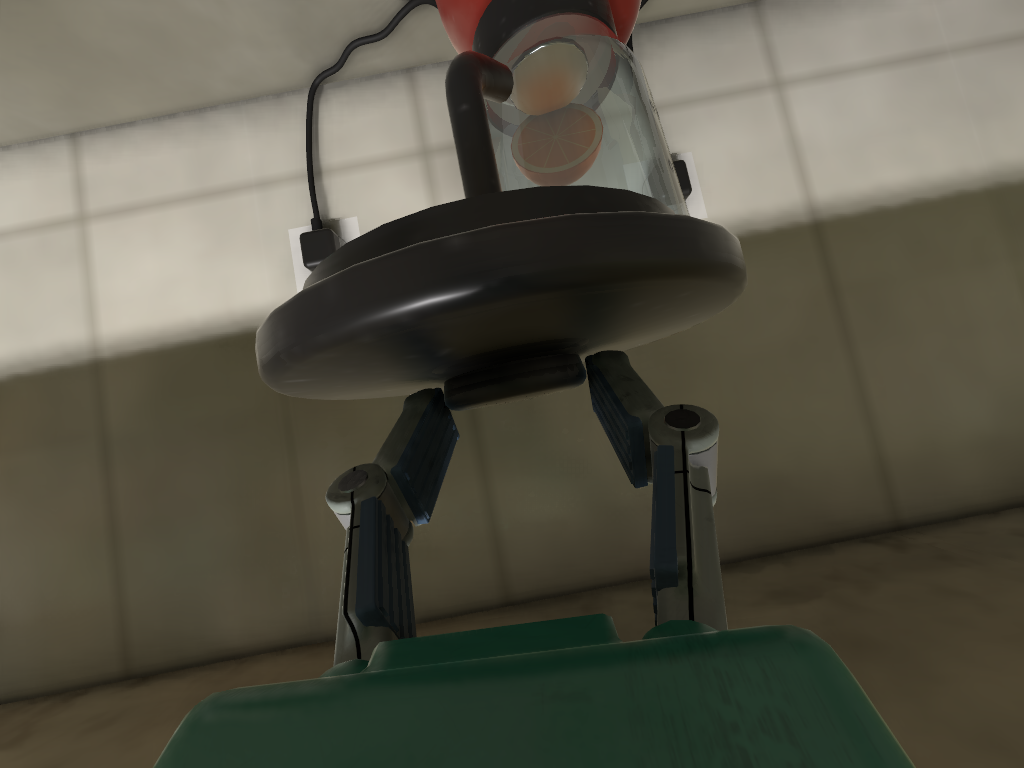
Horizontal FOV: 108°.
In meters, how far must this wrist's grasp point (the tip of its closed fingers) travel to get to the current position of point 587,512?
0.298

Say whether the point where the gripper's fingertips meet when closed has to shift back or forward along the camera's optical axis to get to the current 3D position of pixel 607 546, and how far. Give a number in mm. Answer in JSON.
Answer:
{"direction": "forward", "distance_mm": 257}

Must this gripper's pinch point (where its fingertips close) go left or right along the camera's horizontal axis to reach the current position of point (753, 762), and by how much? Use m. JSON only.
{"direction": "right", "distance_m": 0.016}

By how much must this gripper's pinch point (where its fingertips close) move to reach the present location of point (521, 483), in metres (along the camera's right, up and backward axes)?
(0.008, -0.094, -0.264)

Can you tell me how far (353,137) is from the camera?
425 millimetres

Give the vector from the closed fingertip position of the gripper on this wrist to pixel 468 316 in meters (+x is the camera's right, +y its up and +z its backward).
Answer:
(-0.010, 0.022, 0.060)

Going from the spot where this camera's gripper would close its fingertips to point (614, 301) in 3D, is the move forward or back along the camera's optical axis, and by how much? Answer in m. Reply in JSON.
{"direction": "back", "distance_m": 0.050}

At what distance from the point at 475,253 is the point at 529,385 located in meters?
0.053

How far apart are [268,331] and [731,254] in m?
0.098

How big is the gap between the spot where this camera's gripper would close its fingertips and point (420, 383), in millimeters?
37

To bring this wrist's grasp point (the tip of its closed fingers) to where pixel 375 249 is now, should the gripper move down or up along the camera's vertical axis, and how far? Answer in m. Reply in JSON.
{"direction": "up", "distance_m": 0.037}

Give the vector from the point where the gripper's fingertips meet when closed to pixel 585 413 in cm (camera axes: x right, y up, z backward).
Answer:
(7.5, -2.1, -26.9)

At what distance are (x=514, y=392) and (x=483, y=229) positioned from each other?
0.055 meters

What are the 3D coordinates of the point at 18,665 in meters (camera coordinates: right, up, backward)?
(-0.505, -0.288, -0.383)

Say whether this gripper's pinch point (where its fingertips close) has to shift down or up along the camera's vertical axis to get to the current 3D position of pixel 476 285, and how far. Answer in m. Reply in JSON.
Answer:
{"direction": "up", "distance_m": 0.026}

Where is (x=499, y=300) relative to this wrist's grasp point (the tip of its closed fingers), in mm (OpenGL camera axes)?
(-4, 24, 64)

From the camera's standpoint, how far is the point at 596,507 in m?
0.387

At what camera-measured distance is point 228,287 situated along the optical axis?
1.354 ft

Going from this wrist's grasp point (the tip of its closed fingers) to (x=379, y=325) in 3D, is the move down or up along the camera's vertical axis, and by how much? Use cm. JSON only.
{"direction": "up", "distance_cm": 2.0}

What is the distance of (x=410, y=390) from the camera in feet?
0.508
